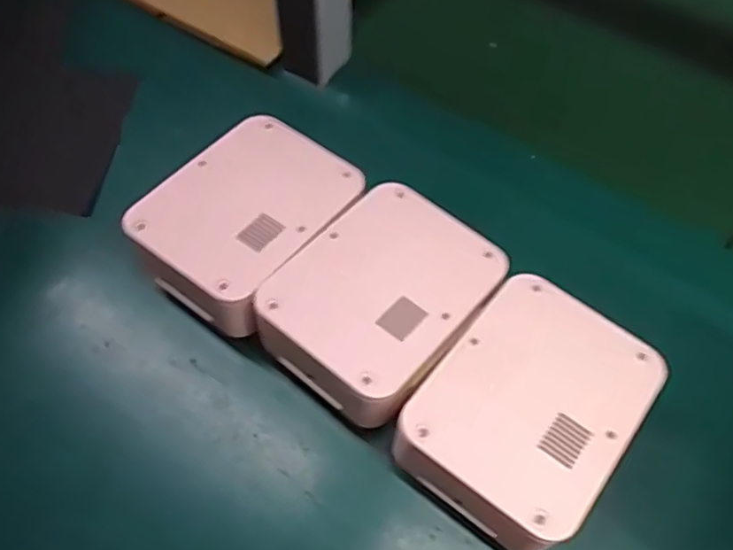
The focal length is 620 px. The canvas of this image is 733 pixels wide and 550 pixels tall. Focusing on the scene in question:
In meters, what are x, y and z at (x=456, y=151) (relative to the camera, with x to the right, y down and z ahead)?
(0.069, -0.094, 0.489)

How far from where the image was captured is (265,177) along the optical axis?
1.301 feet

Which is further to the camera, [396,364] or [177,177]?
[177,177]

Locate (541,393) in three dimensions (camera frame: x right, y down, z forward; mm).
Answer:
(91, 62, 322)

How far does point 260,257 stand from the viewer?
36.4 centimetres

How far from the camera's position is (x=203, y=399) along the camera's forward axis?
37.6 cm

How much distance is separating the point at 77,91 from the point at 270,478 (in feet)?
2.232

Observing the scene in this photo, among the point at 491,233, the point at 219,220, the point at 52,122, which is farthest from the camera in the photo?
the point at 52,122

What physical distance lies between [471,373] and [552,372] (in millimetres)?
44

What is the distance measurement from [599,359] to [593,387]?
0.018 meters

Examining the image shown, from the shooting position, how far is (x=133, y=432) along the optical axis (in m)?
0.373

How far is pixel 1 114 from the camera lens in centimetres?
73.6

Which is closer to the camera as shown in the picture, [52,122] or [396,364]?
[396,364]

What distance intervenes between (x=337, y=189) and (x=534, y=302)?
0.452 ft

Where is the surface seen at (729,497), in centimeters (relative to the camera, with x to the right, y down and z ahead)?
(21.9, 13.4, 37.0)

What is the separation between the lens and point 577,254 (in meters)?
0.456

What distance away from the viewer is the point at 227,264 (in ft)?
1.167

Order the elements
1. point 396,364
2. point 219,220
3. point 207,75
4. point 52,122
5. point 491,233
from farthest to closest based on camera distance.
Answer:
point 52,122
point 207,75
point 491,233
point 219,220
point 396,364

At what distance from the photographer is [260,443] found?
363mm

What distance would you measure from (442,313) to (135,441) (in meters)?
0.202

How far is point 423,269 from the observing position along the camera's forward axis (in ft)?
1.187

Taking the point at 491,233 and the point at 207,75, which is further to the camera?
the point at 207,75

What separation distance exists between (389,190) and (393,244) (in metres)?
0.040
